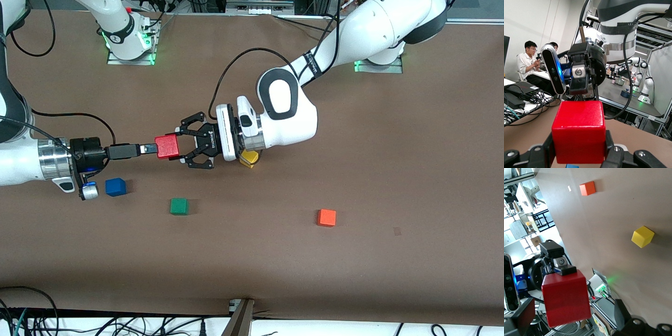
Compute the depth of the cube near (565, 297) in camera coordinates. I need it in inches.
about 5.4 inches
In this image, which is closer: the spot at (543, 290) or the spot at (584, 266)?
the spot at (543, 290)
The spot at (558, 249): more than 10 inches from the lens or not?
no
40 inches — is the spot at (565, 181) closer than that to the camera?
yes
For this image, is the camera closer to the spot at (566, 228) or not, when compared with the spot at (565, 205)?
no
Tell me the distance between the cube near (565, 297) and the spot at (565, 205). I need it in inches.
about 38.5 inches
